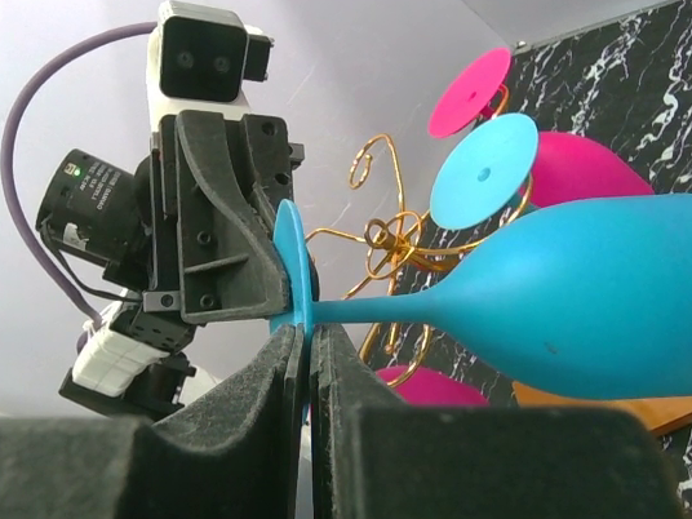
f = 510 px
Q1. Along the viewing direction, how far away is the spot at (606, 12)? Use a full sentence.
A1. Along the camera's viewing axis, the spot at (606, 12) is 0.82 meters out.

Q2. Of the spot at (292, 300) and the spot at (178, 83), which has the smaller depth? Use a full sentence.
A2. The nearer to the camera, of the spot at (292, 300) and the spot at (178, 83), is the spot at (292, 300).

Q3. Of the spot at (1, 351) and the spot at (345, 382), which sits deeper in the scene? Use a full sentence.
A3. Out of the spot at (1, 351) and the spot at (345, 382), the one further from the camera is the spot at (1, 351).

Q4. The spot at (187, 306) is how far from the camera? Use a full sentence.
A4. The estimated depth of the spot at (187, 306) from the camera is 0.23 meters.

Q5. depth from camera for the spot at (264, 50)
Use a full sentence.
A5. Relative to the camera, the spot at (264, 50) sits at a depth of 0.27 meters.

